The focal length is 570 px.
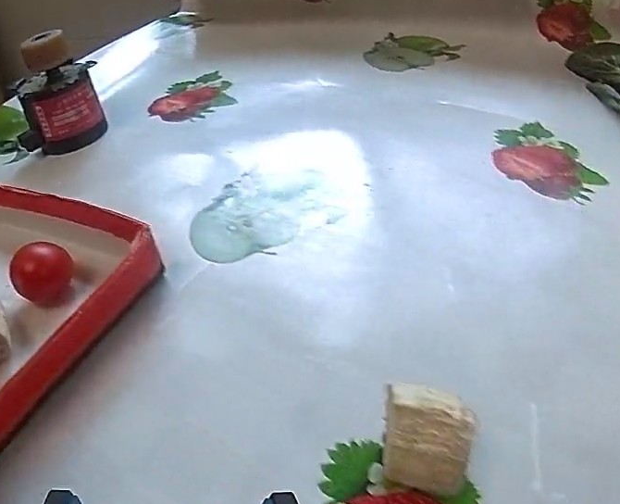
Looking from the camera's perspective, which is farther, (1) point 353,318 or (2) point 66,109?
(2) point 66,109

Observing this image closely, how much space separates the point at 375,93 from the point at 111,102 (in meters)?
0.225

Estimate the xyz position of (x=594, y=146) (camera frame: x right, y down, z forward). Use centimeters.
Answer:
(19.8, -7.8, 35.4)

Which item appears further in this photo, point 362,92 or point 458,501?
point 362,92

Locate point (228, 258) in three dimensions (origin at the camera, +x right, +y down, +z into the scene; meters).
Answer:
(-0.041, 0.003, 0.288)

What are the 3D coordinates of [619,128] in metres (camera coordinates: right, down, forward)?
(0.235, -0.100, 0.376)

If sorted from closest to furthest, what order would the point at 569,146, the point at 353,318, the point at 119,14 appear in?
1. the point at 353,318
2. the point at 569,146
3. the point at 119,14

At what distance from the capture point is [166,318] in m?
0.258

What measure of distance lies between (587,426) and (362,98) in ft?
0.939

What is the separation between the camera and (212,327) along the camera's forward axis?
9.90 inches

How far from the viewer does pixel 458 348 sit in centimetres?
23.3

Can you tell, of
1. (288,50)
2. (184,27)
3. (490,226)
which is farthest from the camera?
(184,27)

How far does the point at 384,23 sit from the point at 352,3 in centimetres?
4.7

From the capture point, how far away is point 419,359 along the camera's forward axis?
9.07 inches

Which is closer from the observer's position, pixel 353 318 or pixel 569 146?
pixel 353 318

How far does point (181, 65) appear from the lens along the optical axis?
20.14 inches

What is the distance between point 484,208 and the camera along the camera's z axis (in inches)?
12.01

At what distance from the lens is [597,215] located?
297 millimetres

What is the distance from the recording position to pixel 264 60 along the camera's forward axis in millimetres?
496

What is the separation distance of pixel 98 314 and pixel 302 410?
0.098 metres

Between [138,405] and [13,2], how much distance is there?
2.014 m

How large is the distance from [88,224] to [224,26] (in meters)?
0.374

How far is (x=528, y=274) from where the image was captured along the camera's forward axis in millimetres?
264
